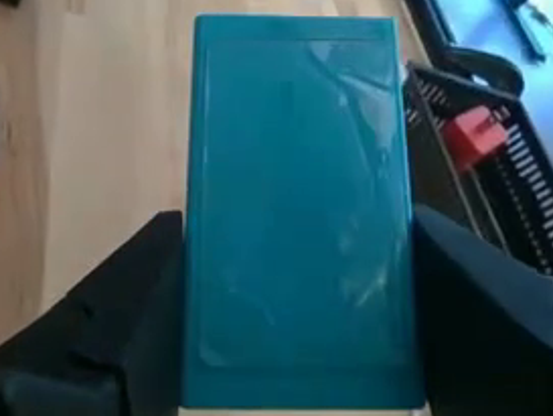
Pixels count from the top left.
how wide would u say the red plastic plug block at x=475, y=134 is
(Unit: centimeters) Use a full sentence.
From the image, the width of the red plastic plug block at x=475, y=134 is estimated at 3.0 cm.

